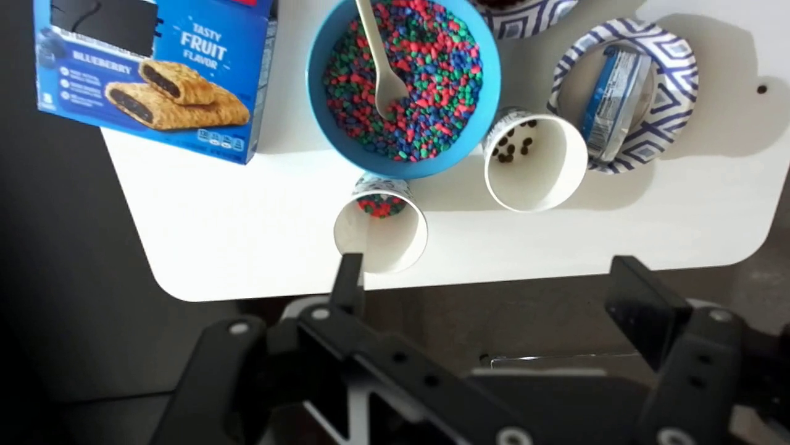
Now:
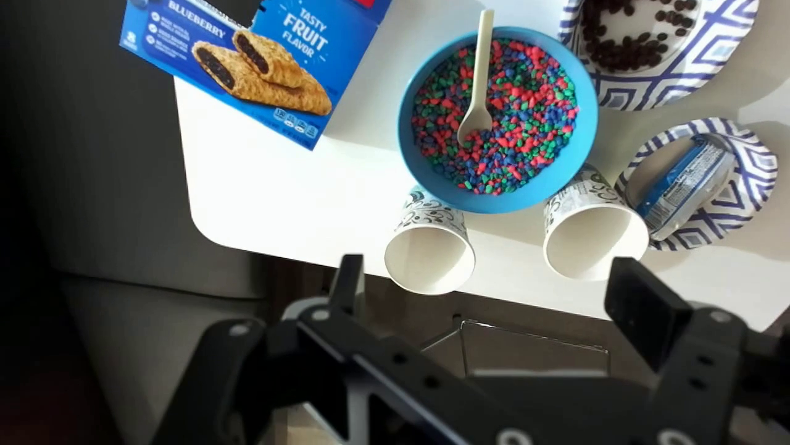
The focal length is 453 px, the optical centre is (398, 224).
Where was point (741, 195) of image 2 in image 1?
[673, 93]
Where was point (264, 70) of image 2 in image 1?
[176, 94]
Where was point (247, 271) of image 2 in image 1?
hidden
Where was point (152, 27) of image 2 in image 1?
[64, 82]
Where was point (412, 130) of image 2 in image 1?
[331, 113]
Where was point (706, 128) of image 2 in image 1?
[607, 32]
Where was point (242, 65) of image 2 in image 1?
[154, 95]
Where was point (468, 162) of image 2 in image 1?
[396, 133]
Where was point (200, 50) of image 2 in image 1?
[113, 92]
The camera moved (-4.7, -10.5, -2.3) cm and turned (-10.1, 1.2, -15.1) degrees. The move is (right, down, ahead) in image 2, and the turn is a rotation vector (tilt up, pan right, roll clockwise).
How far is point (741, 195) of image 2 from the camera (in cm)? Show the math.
Same point in image 1: (673, 93)
Lens distortion: small
Without the rotation = (673, 93) rotated by (10.1, -1.2, 15.1) degrees = (711, 85)
Parallax in y = 85 - 195 = -110 px
Pixels from centre = 85 - 224 = -139 px
Depth = (focal length × move down - pixels from centre × move ahead) / parallax = (453 × (-10.5) - (-139) × (-2.3)) / (-110) = (-4756.5 - 319.7) / (-110) = -5076.2 / (-110) = 46.1 cm
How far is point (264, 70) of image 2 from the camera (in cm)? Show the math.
Same point in image 1: (176, 94)
Lens distortion: small
Without the rotation = (176, 94) rotated by (10.1, -1.2, 15.1) degrees = (202, -61)
Parallax in y = -61 - 70 = -131 px
Pixels from centre = -61 - 224 = -285 px
Depth = (focal length × move down - pixels from centre × move ahead) / parallax = (453 × (-10.5) - (-285) × (-2.3)) / (-131) = (-4756.5 - 655.5) / (-131) = -5412 / (-131) = 41.3 cm
